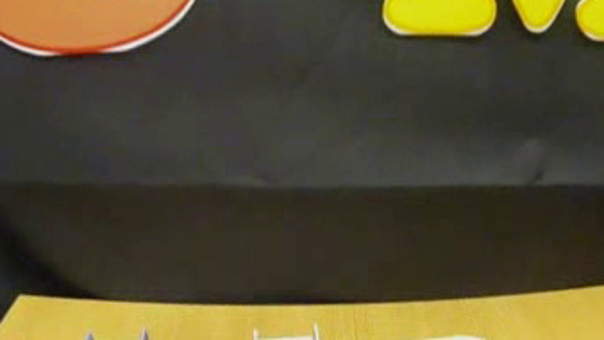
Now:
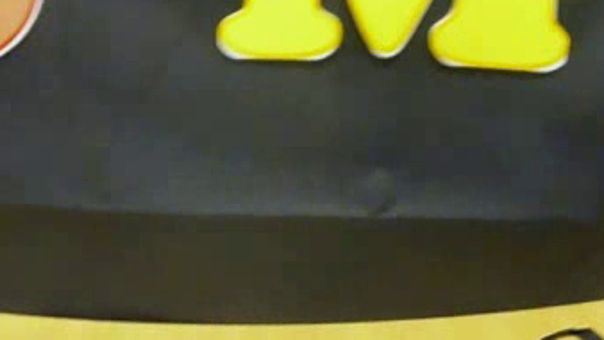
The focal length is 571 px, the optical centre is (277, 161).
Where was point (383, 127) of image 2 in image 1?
[534, 99]
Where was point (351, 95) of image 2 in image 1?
[504, 69]
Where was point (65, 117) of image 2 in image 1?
[229, 95]
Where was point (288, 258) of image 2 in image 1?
[443, 232]
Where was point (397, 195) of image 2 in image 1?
[546, 166]
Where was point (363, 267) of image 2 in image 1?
[511, 239]
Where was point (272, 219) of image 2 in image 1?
[431, 192]
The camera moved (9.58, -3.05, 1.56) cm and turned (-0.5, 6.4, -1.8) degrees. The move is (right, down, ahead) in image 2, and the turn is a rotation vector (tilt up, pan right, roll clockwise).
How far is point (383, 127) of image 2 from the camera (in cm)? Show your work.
In image 1: (534, 99)
Lens distortion: too large to triangulate
Estimated depth ≈ 52.3 cm
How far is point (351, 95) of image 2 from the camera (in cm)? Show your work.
In image 1: (504, 69)
Lens distortion: too large to triangulate
Estimated depth ≈ 50.5 cm
